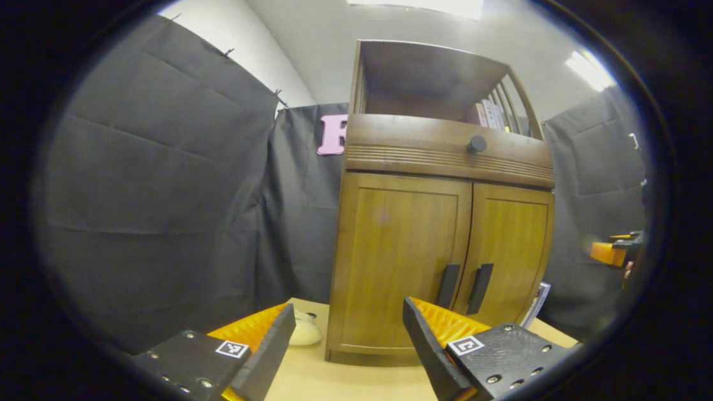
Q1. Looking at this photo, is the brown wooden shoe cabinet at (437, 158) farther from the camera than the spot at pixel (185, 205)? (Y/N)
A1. N

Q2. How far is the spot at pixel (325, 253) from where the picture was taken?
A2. 1.016 meters

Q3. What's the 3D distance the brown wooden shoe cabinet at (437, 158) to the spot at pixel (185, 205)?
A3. 0.864 meters

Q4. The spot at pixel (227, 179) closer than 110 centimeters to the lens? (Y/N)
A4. Y

